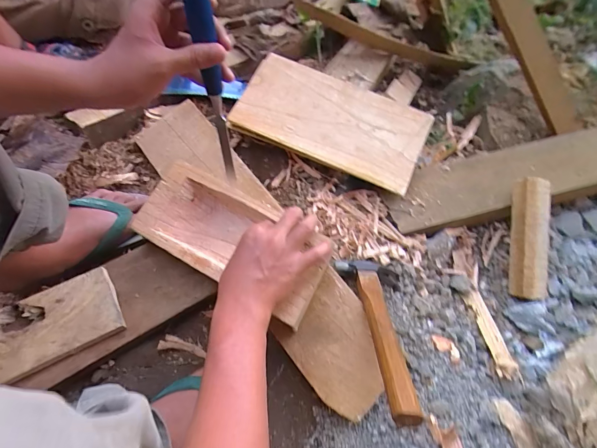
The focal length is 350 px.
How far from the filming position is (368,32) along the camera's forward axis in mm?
816

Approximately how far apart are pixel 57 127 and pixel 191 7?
0.410 metres

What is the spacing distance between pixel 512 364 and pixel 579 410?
0.083m

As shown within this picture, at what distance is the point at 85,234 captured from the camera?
51.6 cm

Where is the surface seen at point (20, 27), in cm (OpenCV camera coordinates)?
(-47.4, -33.6, 60.0)

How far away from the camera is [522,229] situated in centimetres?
55.4

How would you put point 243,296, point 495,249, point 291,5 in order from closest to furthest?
1. point 243,296
2. point 495,249
3. point 291,5

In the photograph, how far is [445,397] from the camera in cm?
46.1

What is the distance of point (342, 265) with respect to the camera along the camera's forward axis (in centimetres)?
54.0

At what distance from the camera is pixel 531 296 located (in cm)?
54.0

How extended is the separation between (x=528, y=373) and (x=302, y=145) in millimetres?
476

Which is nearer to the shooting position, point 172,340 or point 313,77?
point 172,340

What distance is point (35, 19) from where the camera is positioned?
599mm

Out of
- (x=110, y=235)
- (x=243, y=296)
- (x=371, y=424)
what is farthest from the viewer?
(x=110, y=235)

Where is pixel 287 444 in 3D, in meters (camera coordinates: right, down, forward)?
(-0.014, 0.286, 0.456)

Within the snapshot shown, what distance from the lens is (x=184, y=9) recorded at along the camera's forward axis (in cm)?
34.3

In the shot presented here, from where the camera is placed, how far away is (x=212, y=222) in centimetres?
50.4

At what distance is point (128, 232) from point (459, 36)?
96.8 cm

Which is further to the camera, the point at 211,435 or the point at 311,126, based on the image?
the point at 311,126

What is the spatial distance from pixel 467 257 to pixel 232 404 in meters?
0.468

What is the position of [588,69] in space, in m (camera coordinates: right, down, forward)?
(0.774, -0.413, 0.938)

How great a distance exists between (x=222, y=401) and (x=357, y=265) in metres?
0.314

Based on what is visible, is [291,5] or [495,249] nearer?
[495,249]
